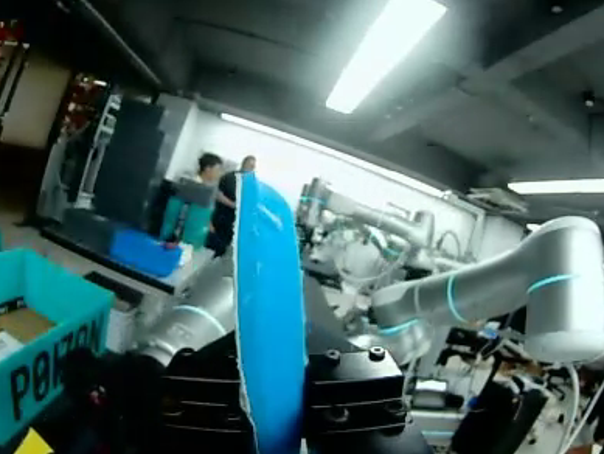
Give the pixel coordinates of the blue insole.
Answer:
(266,288)

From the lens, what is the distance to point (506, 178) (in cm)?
418.1

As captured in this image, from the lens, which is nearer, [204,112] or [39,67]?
[39,67]

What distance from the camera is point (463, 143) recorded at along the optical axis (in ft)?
12.25

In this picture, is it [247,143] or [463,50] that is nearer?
[463,50]

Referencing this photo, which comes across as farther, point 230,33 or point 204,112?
point 204,112

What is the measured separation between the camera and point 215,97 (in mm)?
4334

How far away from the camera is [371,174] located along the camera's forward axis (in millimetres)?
4475

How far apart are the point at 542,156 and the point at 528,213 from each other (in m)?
1.48

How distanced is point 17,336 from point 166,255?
964 mm

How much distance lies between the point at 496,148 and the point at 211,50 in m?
3.86

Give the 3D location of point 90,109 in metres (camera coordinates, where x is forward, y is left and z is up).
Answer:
(3.300, 2.634, 1.439)

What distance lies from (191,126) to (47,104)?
215.3cm

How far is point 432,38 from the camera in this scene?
2195 millimetres

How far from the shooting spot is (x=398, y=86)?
121.99 inches

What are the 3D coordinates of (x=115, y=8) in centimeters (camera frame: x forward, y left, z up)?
(251.6, 197.3, 232.0)

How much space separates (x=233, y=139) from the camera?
446.1cm

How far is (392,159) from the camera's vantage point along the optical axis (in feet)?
14.45
